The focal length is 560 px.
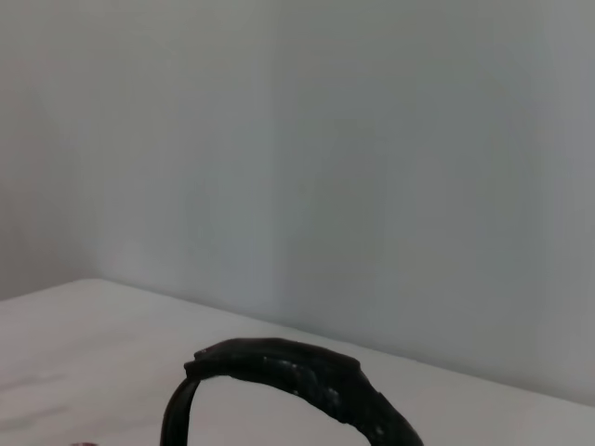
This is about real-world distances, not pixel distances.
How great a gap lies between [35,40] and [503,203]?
73.2 centimetres

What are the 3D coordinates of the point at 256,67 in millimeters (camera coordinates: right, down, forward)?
(-50, -165, 592)

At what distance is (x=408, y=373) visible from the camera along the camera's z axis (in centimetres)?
50.4

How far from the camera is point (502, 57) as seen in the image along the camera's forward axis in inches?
16.94

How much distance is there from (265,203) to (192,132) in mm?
135

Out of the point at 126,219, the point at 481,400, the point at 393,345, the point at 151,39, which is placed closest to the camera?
the point at 481,400

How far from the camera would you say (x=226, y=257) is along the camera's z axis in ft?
2.287

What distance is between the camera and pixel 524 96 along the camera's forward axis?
0.426 m

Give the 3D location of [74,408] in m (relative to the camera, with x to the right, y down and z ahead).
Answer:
(-0.199, 0.160, 0.493)

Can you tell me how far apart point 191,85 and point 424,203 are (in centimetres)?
31.9

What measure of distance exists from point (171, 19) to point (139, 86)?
10.7 cm

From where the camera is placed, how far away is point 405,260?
1.736 ft

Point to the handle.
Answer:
[297,373]

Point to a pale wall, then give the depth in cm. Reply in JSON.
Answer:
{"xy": [372, 139], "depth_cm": 52.3}

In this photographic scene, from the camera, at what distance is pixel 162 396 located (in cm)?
50.0

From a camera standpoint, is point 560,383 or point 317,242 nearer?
point 560,383

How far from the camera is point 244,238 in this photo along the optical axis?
66.8 centimetres

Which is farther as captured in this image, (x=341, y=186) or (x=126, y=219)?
(x=126, y=219)

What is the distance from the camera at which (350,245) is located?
567mm
